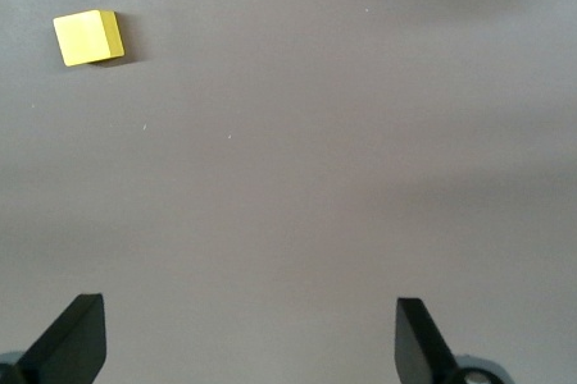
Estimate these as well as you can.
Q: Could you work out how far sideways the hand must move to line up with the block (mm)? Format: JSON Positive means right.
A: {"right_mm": -192}
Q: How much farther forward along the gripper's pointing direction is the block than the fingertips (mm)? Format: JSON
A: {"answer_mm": 357}
